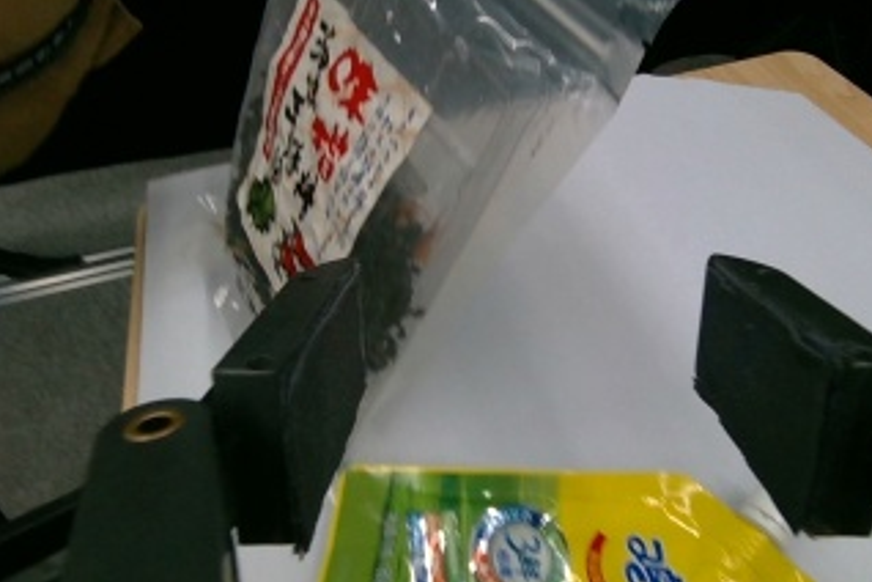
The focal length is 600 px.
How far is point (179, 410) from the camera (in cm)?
6.5
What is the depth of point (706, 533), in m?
0.248
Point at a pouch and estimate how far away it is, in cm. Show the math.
Location: (560, 533)
Edge pixels: (335, 525), (758, 525)
Apparent size = 758 - 335 = 423 px
Real size ≈ 17.4 cm
Depth = focal length * real size / apparent size = 600 * 17.4 / 423 = 24.7 cm
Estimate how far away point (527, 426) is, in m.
0.297
